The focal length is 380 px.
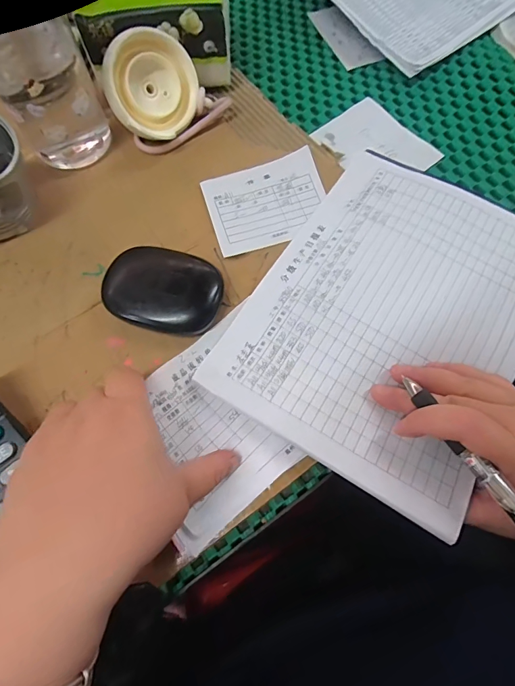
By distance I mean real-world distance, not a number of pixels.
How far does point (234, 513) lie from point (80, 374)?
0.494ft

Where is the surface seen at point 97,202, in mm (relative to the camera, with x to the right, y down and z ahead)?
(-144, -127, 343)

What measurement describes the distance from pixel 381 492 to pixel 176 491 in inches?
4.86

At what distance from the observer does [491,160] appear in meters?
0.374

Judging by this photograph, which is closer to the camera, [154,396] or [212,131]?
[154,396]

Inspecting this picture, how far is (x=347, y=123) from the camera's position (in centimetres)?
38.5

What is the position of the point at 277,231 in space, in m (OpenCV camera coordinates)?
(0.017, -0.095, 0.326)

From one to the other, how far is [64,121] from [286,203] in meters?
0.193

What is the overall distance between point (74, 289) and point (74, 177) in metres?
0.120

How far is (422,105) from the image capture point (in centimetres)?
40.2

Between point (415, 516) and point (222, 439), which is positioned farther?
point (222, 439)

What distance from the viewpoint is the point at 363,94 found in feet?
1.343

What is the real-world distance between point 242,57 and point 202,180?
195 millimetres

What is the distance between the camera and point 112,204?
1.120ft

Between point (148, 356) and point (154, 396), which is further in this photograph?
point (148, 356)

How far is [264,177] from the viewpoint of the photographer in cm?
34.5

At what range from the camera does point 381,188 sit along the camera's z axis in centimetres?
33.0

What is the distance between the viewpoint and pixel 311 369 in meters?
0.273

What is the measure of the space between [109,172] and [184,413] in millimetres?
244

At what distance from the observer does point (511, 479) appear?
21.2cm

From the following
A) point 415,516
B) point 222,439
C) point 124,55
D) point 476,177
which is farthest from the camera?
point 476,177

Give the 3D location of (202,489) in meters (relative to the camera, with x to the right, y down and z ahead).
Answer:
(-0.032, 0.084, 0.218)

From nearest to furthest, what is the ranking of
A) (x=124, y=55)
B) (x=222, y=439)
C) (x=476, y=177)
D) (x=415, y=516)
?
(x=415, y=516) → (x=222, y=439) → (x=124, y=55) → (x=476, y=177)
